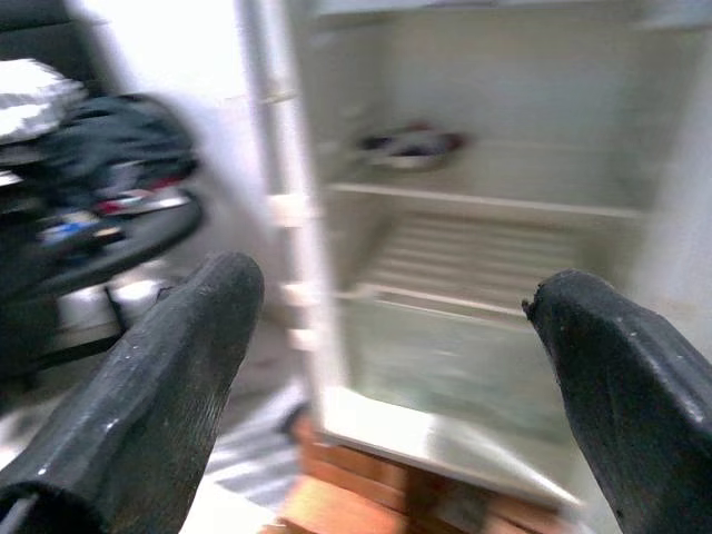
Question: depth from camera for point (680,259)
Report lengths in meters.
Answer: Around 0.400 m.

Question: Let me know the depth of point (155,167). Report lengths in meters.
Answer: Roughly 0.939 m from the viewpoint.

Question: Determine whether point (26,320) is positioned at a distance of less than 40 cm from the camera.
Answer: No

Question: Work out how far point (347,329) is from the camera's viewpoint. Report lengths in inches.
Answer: 27.4 in from the camera.

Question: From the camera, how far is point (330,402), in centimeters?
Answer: Depth: 71.8 cm.

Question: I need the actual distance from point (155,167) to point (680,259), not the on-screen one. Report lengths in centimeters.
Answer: approx 91.6 cm

